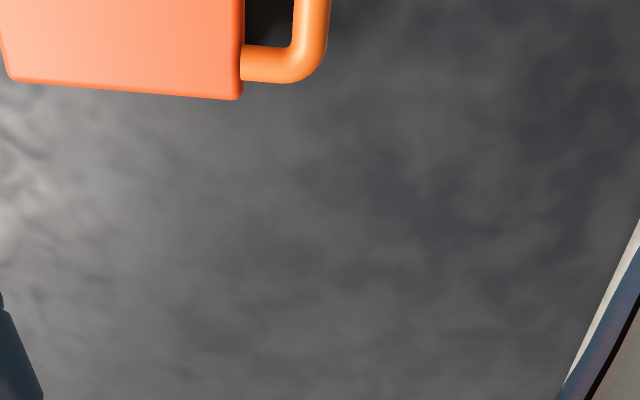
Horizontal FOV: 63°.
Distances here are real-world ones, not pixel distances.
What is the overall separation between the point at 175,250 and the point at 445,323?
202 mm

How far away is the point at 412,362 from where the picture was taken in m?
0.414

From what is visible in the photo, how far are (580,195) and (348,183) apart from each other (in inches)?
5.70

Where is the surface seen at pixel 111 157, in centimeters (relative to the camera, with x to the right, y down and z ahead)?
(-12.4, -2.5, 31.4)

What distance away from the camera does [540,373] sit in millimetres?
420

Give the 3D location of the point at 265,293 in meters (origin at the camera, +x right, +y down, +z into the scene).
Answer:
(-0.039, 0.066, 0.374)

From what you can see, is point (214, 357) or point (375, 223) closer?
point (375, 223)

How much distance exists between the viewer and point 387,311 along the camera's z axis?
383 millimetres

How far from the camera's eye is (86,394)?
43.7cm

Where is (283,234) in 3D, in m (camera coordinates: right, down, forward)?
(-0.024, 0.023, 0.345)

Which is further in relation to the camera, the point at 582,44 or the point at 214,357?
the point at 214,357

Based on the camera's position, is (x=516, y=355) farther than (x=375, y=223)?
Yes

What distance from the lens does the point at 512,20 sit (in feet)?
0.883

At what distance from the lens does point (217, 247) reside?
1.151 feet

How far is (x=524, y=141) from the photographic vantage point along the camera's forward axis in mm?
307

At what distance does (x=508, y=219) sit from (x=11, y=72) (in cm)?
28.9

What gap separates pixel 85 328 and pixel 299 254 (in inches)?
6.95

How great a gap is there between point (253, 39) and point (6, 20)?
11.2 cm

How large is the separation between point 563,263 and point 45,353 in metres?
0.390

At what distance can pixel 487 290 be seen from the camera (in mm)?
371

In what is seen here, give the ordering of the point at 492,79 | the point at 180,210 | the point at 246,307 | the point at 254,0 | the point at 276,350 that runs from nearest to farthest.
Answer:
the point at 254,0 → the point at 492,79 → the point at 180,210 → the point at 246,307 → the point at 276,350

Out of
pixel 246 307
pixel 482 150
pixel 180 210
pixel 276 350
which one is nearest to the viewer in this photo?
pixel 482 150

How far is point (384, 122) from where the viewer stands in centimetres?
30.1
